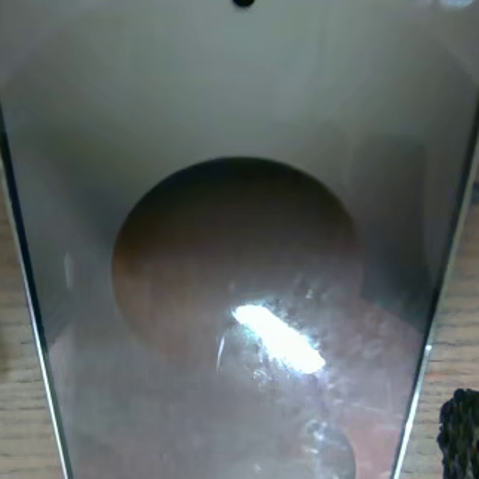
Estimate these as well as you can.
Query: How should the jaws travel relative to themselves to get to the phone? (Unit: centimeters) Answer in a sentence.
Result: Move the gripper 0.5 cm right, 5.7 cm up and 0.7 cm forward.
